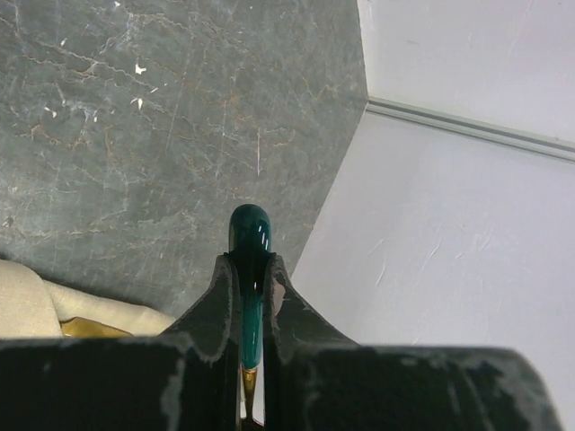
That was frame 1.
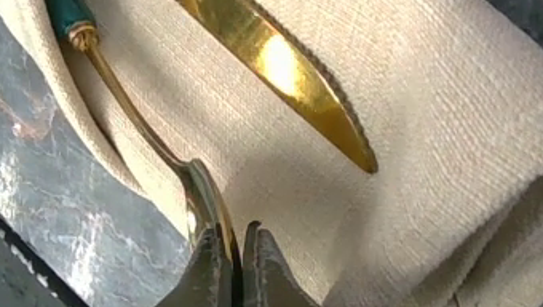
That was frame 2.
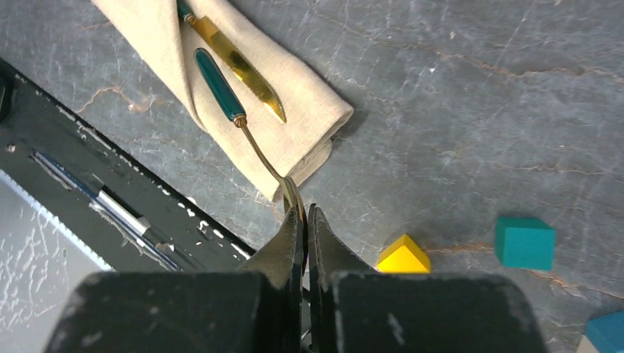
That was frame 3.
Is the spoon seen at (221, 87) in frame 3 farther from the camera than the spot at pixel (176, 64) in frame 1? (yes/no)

No.

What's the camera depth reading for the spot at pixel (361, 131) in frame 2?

5.5 in.

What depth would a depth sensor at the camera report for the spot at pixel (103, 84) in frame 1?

10.2 in.

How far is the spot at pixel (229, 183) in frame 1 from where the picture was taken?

18.2 in.

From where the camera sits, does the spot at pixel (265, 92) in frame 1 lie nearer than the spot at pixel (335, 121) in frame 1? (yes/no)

Yes.

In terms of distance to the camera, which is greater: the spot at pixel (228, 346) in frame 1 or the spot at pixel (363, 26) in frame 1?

The spot at pixel (363, 26) in frame 1.

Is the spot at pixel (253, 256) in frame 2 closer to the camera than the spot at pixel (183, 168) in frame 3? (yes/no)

Yes.

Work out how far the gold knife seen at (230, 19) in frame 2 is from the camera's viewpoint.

6.2 in.

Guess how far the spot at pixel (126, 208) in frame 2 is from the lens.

8.8 in.

